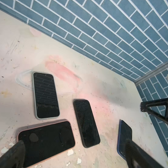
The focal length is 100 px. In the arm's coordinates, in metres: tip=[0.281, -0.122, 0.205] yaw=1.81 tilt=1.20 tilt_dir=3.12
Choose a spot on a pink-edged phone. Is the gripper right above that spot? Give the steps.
Pink-edged phone: pixel (46, 141)
Spot straight below the gripper: (22, 160)
Error right in the image ~ 0.045 m
Error up in the image ~ 0.036 m
Image right, in the arm's axes = (cos(yaw), sin(yaw)) = (cos(1.81), sin(1.81)) = (-0.237, 0.972)
Image up, in the arm's axes = (-sin(yaw), cos(yaw)) = (-0.972, -0.237)
Move = error right * image right + error up * image up = 0.045 * (-0.237, 0.972) + 0.036 * (-0.972, -0.237) = (-0.046, 0.035) m
Goal = tip + move = (0.281, -0.122) + (-0.046, 0.035) = (0.235, -0.087) m
Distance to move = sqrt((-0.046)**2 + 0.035**2) = 0.058 m
Lined up (within 0.02 m)? 0.058 >= 0.02, so no
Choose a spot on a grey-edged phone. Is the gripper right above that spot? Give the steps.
Grey-edged phone: pixel (46, 97)
Spot straight below the gripper: (22, 160)
Error right in the image ~ 0.024 m
Error up in the image ~ 0.150 m
Image right, in the arm's axes = (cos(yaw), sin(yaw)) = (cos(1.81), sin(1.81)) = (-0.237, 0.972)
Image up, in the arm's axes = (-sin(yaw), cos(yaw)) = (-0.972, -0.237)
Move = error right * image right + error up * image up = 0.024 * (-0.237, 0.972) + 0.150 * (-0.972, -0.237) = (-0.151, -0.012) m
Goal = tip + move = (0.281, -0.122) + (-0.151, -0.012) = (0.130, -0.134) m
Distance to move = sqrt((-0.151)**2 + (-0.012)**2) = 0.151 m
Lined up (within 0.02 m)? 0.151 >= 0.02, so no
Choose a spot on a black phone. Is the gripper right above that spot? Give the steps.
Black phone: pixel (86, 123)
Spot straight below the gripper: (22, 160)
Error right in the image ~ 0.177 m
Error up in the image ~ 0.103 m
Image right, in the arm's axes = (cos(yaw), sin(yaw)) = (cos(1.81), sin(1.81)) = (-0.237, 0.972)
Image up, in the arm's axes = (-sin(yaw), cos(yaw)) = (-0.972, -0.237)
Move = error right * image right + error up * image up = 0.177 * (-0.237, 0.972) + 0.103 * (-0.972, -0.237) = (-0.142, 0.148) m
Goal = tip + move = (0.281, -0.122) + (-0.142, 0.148) = (0.139, 0.026) m
Distance to move = sqrt((-0.142)**2 + 0.148**2) = 0.205 m
Lined up (within 0.02 m)? 0.205 >= 0.02, so no
